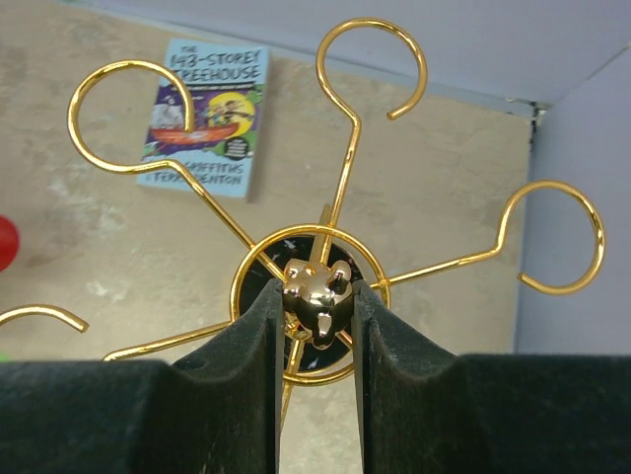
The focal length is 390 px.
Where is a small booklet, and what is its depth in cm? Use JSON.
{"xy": [224, 78], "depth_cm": 48.0}
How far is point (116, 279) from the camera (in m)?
0.443
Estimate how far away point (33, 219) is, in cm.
44.8
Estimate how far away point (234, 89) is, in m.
0.477
